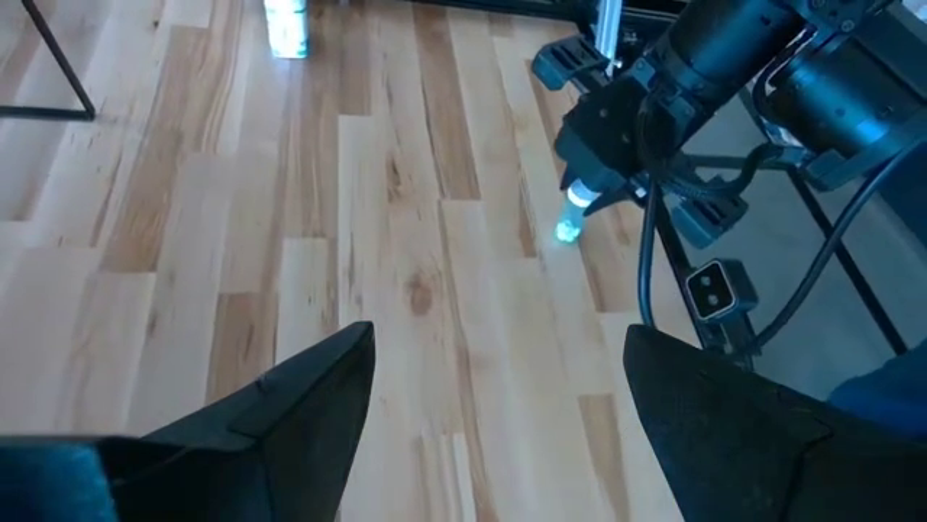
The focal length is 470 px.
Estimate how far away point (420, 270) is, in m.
0.401
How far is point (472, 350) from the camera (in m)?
0.380
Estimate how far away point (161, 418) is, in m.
0.306
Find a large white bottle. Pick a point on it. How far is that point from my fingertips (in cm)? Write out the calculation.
Where the fingertips would meet: pixel (510, 347), depth ≈ 11.0 cm
Large white bottle: pixel (294, 45), depth ≈ 47.4 cm
Forward = object depth − fingertip depth = 47.4 − 11.0 = 36.4 cm
Right of the fingertips ≈ -18.5 cm
Down from the fingertips ≈ -24.2 cm
Total distance = √(forward² + right² + down²) = √(36.4² + (-18.5)² + (-24.2)²) = 47.5 cm
